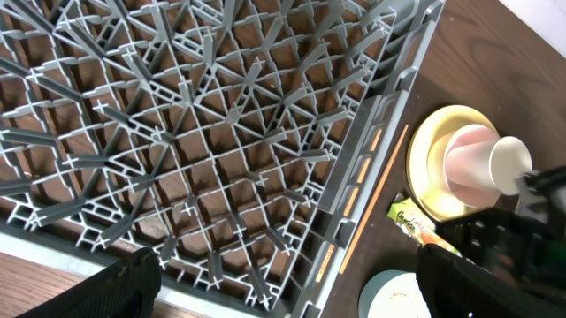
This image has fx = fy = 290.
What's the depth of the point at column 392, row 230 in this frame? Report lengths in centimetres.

Approximately 42.3 cm.

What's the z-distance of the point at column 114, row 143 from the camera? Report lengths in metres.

Approximately 0.326 m.

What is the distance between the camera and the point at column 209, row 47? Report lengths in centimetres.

Approximately 31.0 cm.

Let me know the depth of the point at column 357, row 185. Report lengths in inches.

Approximately 12.9 in.

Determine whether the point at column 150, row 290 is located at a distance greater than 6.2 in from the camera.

No.

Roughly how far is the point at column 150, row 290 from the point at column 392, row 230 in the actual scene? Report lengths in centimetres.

Approximately 39.5 cm.

